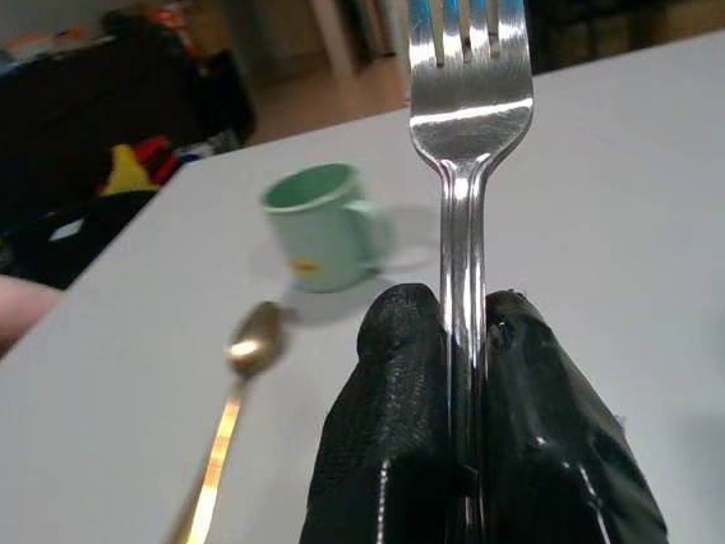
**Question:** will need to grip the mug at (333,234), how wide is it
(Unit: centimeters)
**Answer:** 7.7 centimeters.

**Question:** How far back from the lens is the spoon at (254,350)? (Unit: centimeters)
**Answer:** 35.9 centimeters.

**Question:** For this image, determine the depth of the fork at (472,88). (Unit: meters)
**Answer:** 0.121 meters.

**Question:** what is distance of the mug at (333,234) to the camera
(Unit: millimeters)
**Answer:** 375 millimeters.

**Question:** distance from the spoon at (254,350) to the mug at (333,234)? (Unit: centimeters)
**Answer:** 9.8 centimeters.

